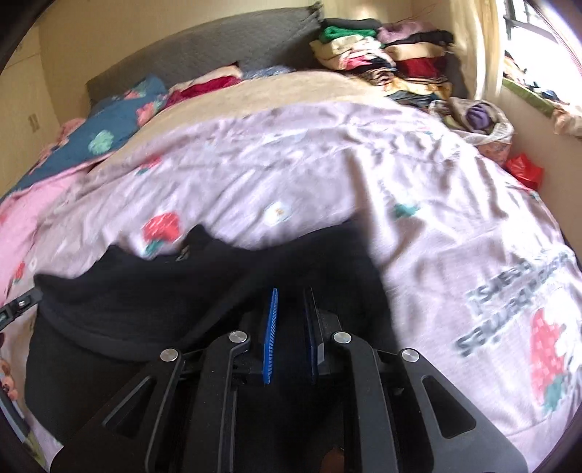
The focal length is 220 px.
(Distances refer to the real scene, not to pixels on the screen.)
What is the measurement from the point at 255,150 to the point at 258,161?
45mm

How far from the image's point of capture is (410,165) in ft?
0.91

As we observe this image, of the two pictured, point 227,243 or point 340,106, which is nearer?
point 227,243

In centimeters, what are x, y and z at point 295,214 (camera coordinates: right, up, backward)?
(0.7, 2.5, -23.0)

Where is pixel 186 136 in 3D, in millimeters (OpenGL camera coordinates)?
(-220, 220, -408)

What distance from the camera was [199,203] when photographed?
0.27 m

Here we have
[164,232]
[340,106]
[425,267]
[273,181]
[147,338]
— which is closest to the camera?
[147,338]

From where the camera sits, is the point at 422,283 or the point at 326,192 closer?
the point at 422,283

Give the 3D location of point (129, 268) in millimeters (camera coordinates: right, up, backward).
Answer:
(-164, -31, -185)

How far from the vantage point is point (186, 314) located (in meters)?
0.15

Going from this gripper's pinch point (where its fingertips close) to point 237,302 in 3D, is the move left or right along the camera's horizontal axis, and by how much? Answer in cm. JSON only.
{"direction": "left", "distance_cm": 3.8}

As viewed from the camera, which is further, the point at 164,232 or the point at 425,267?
the point at 164,232

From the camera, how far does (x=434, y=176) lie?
25.3 cm

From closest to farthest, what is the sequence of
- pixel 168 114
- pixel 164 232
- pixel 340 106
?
pixel 164 232 < pixel 340 106 < pixel 168 114

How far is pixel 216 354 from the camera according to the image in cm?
6.5

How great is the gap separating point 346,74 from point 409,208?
129.3 cm

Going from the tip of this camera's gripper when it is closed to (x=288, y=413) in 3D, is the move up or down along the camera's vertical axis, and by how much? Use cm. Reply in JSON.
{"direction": "down", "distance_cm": 5.8}

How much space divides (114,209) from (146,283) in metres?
0.24

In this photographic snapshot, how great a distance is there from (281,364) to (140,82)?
1935mm

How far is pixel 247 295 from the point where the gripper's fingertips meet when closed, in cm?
4.1

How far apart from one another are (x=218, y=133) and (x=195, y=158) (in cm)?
9.7

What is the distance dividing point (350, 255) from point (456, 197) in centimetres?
18.1

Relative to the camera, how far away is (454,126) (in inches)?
32.23

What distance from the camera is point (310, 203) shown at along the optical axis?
0.783 feet

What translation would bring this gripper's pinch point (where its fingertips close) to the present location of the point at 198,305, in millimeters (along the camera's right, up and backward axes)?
(-71, -15, -28)

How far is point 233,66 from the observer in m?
1.26

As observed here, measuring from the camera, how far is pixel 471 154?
0.28 metres
